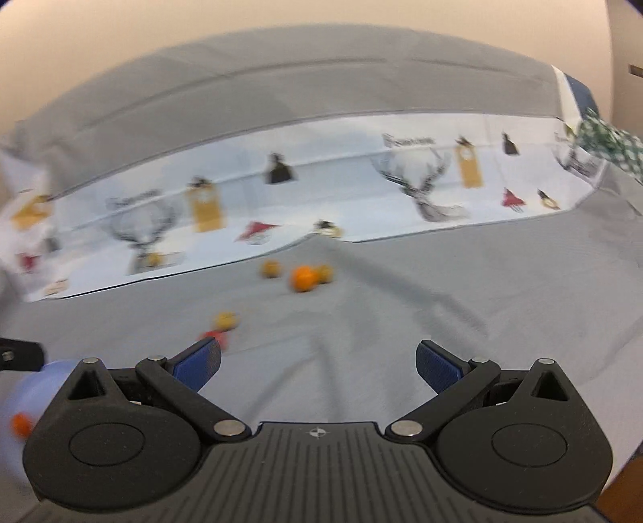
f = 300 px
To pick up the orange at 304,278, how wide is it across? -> approximately 1.5 inches
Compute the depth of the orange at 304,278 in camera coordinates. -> approximately 16.8 inches
